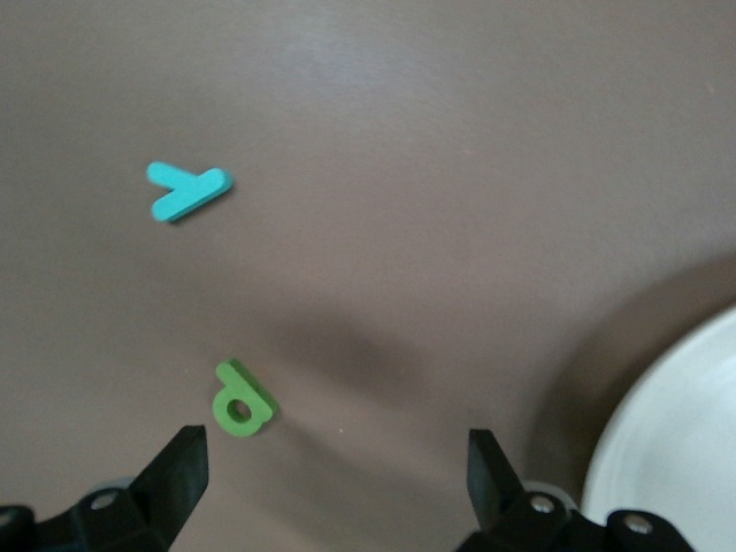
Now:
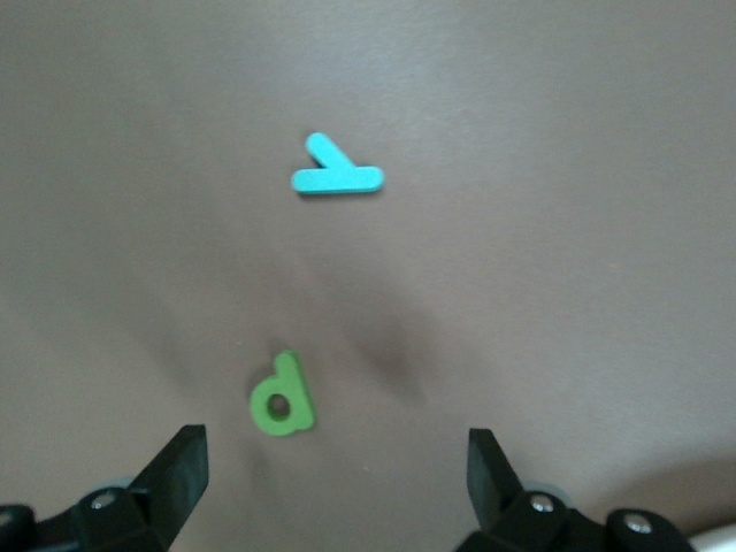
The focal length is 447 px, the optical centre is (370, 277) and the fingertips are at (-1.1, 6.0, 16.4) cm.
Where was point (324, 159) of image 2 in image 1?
[168, 182]
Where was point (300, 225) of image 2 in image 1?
[184, 249]
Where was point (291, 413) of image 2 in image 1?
[250, 411]
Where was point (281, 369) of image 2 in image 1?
[225, 378]
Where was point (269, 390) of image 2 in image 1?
[224, 399]
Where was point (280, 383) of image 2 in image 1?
[230, 389]
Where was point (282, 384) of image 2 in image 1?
[233, 390]
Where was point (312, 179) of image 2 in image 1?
[168, 206]
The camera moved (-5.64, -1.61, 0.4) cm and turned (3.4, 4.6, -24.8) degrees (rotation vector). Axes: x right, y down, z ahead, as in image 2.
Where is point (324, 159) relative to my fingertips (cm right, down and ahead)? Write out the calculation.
Same point in image 1: (168, 182)
Lens distortion: small
Without the rotation = (168, 182) rotated by (-3.4, -4.6, 24.8) degrees = (183, 121)
Parallax in x = 183 - 324 = -141 px
Pixels from centre = 183 - 370 = -187 px
Depth = (focal length * move right - pixels from centre * move ahead) / parallax = (447 * (-5.64) - (-187) * 0.4) / (-141) = (-2521.08 - (-74.8)) / (-141) = -2446.28 / (-141) = 17.3 cm
Right of the camera = (x - centre x) * depth / focal length = (324 - 370) * 17.3 / 447 = -1.8 cm
Down from the camera = (y - centre y) * depth / focal length = (159 - 277) * 17.3 / 447 = -4.6 cm
Offset = (right, down, depth) - fingertips = (-1.8, -4.6, 17.3) - (-1.1, 6.0, 16.4) = (-0.7, -10.6, 0.9) cm
Between the fingers? no
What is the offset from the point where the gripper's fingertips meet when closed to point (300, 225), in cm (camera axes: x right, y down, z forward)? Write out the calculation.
Same point in image 1: (184, 249)
Lens distortion: small
Without the rotation = (184, 249) rotated by (-3.4, -4.6, 24.8) degrees = (167, 189)
Parallax in x = 167 - 300 = -133 px
Pixels from centre = 167 - 370 = -203 px
Depth = (focal length * move right - pixels from centre * move ahead) / parallax = (447 * (-5.64) - (-203) * 0.4) / (-133) = (-2521.08 - (-81.2)) / (-133) = -2439.88 / (-133) = 18.3 cm
Right of the camera = (x - centre x) * depth / focal length = (300 - 370) * 18.3 / 447 = -2.9 cm
Down from the camera = (y - centre y) * depth / focal length = (225 - 277) * 18.3 / 447 = -2.1 cm
Offset = (right, down, depth) - fingertips = (-2.9, -2.1, 18.3) - (-1.1, 6.0, 16.4) = (-1.8, -8.1, 1.9) cm
Between the fingers? no
